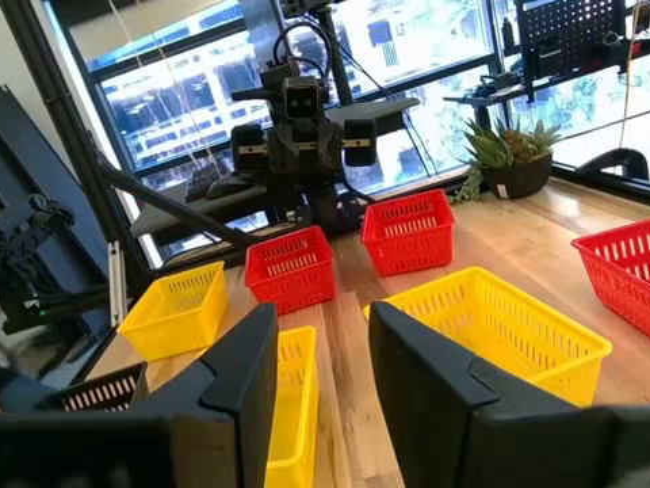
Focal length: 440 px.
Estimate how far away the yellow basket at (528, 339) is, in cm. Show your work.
Physical size: about 14.7 cm
Opposite edges: (430, 283), (597, 378)
Size in pixels = sqrt((597 - 430)^2 + (378 - 283)^2) = 192 px
Depth = focal length * physical size / size in pixels = 440 * 14.7 / 192 = 33.7 cm
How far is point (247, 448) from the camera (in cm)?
6.3
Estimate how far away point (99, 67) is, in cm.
330.9
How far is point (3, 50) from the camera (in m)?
2.774
